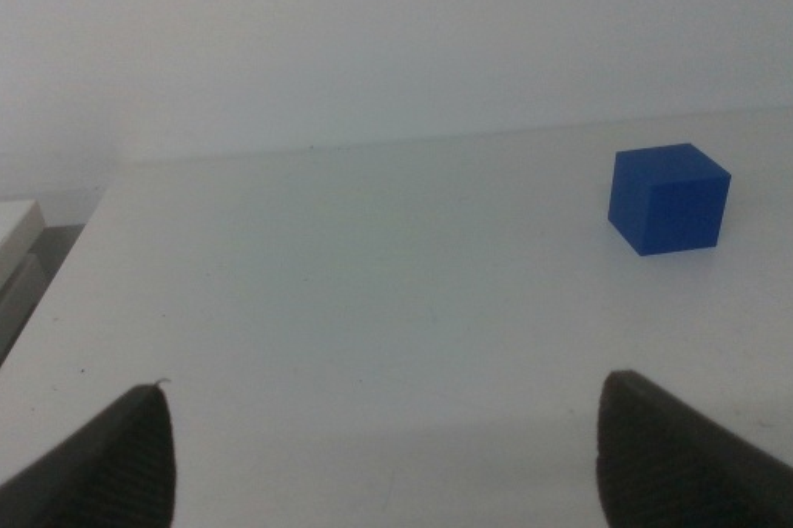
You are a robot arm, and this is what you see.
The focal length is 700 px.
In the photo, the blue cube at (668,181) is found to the right of the gripper.
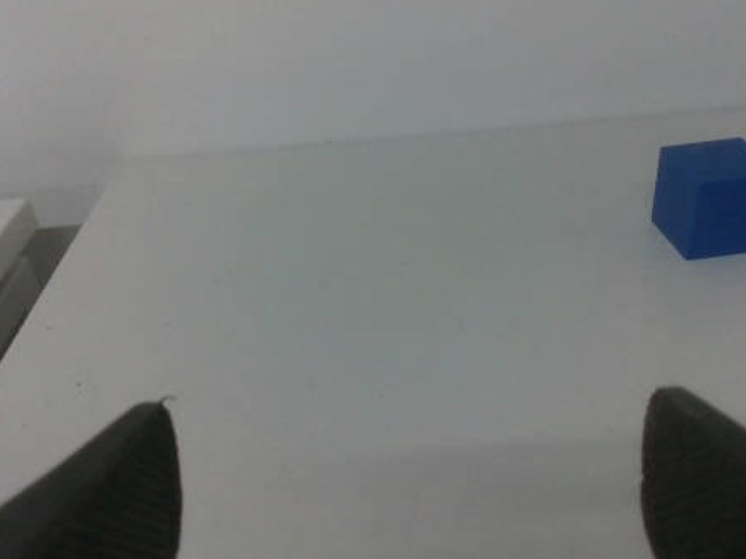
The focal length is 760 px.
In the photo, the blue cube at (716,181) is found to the right of the gripper.
